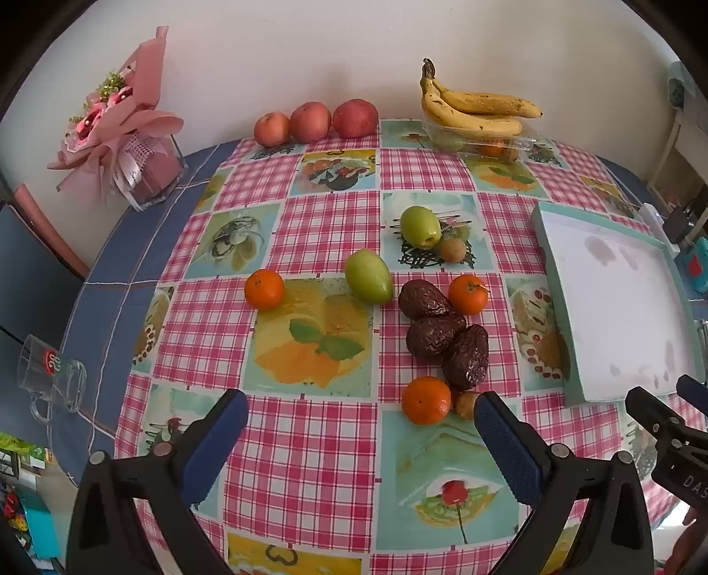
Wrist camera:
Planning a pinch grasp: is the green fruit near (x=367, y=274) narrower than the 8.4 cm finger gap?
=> Yes.
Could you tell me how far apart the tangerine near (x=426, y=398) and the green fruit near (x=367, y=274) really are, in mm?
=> 109 mm.
